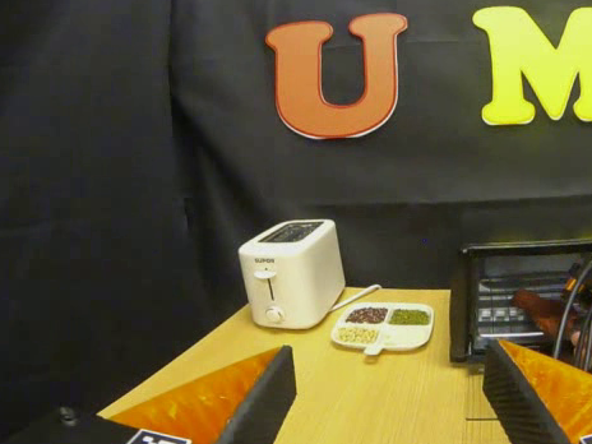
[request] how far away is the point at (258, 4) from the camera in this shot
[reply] 0.804 meters from the camera.
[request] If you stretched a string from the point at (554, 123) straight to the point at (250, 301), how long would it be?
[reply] 0.680 meters
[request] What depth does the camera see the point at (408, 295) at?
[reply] 0.735 meters from the camera.
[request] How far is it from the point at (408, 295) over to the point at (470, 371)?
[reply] approx 0.281 meters
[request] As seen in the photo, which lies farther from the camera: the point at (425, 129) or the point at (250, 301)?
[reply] It would be the point at (425, 129).
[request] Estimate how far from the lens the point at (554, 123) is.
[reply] The camera is 0.658 meters from the point at (554, 123).
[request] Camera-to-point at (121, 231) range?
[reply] Roughly 0.774 meters from the viewpoint.
